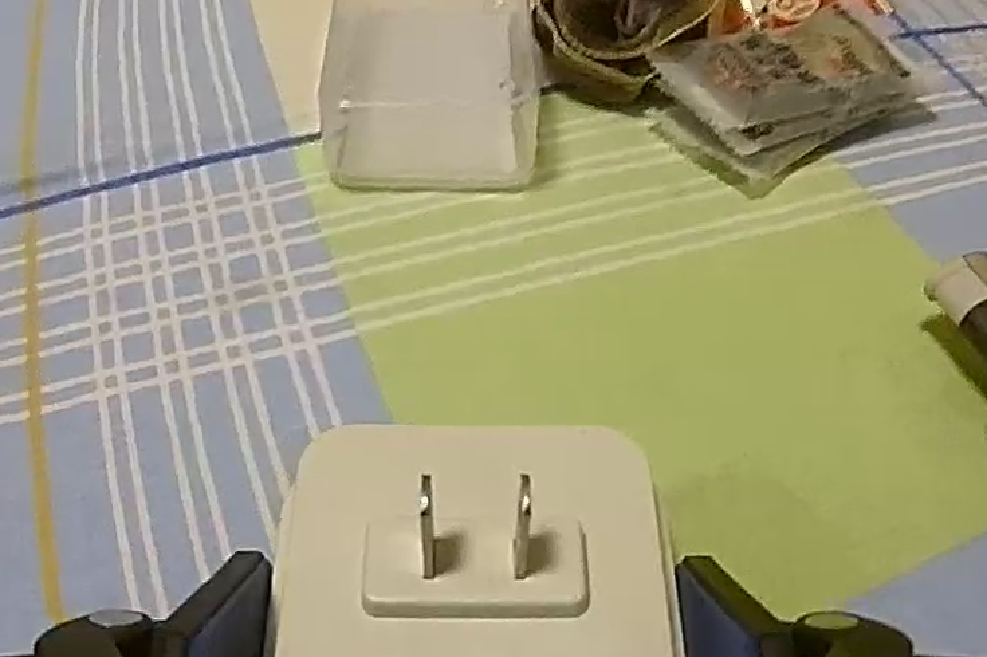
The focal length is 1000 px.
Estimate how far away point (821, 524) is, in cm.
19.2
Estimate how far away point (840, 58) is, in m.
0.27
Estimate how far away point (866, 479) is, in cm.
19.9
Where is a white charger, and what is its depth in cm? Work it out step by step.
Location: (476, 620)
Endpoints: (270, 630), (682, 633)
Size in the image = √((682 - 270)² + (633 - 630)²) = 412 px
True size ≈ 5.5 cm
Distance = focal length · true size / size in the image = 1000 · 5.5 / 412 = 13.3 cm
